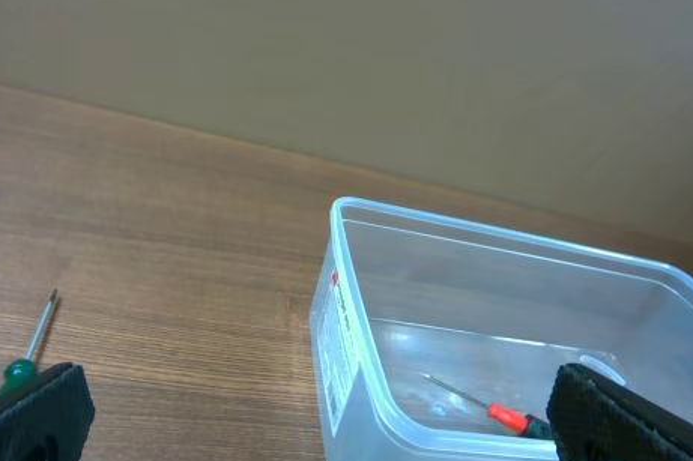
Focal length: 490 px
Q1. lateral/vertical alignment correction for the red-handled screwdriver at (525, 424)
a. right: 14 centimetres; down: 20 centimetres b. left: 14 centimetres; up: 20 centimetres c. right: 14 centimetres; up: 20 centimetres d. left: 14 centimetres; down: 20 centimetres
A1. a

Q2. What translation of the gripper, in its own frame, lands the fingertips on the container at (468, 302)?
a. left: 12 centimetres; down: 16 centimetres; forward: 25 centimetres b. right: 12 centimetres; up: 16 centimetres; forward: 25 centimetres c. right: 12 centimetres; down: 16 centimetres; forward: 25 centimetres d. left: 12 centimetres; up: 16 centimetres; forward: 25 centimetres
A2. c

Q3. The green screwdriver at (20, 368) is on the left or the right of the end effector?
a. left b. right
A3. a

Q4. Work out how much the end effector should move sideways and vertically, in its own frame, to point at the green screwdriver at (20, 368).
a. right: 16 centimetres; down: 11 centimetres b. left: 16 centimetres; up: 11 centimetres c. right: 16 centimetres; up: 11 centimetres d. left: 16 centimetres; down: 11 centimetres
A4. d

